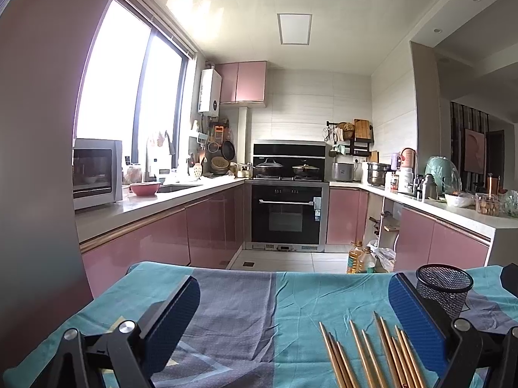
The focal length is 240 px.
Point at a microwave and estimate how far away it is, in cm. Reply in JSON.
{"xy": [97, 159], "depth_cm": 60.3}
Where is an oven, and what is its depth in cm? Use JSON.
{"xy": [287, 219], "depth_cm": 250.6}
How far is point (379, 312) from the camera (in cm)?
34.5
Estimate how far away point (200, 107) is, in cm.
224.6
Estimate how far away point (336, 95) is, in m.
2.77
